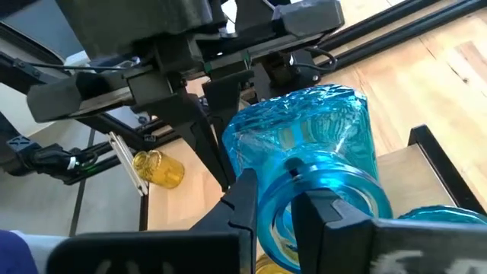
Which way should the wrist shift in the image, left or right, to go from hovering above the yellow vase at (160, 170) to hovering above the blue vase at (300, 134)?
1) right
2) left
1
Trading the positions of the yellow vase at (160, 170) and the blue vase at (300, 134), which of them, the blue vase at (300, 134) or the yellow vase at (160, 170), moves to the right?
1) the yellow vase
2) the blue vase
1
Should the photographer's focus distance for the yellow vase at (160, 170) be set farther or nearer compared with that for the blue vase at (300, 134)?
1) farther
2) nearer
1
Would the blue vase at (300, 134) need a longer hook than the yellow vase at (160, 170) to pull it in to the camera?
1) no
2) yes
1
